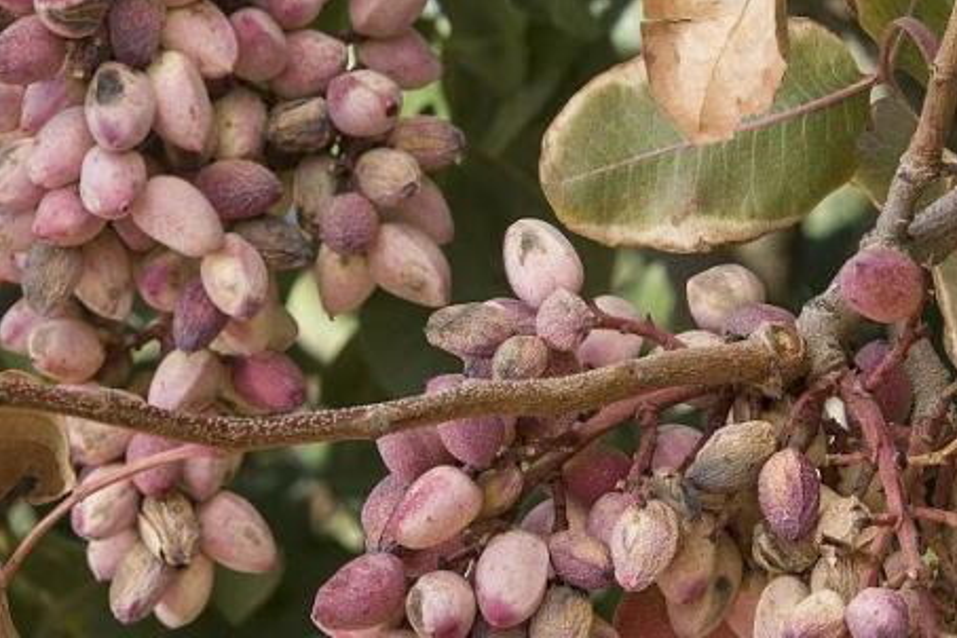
1. What's the camera depth reading for the background leaf near 702,182 (cm)?
79.4
2. distance camera the unripe pistachio near 180,102
Use cm.
79.8
3. Estimate the camera's range to the surface at 165,115. Use cm.
80.0
4. Estimate depth: the surface at 231,368. Use cm.
83.1
5. Judging from the image, how far is the background leaf near 702,182 from the unripe pistachio near 180,102 (cm)?
11.6
6. What depth does the camera see the surface at 674,233 at (cm)?
78.9
7. Based on this photo, what's the distance between the surface at 674,233 and the surface at 39,47 (cm)?
14.6
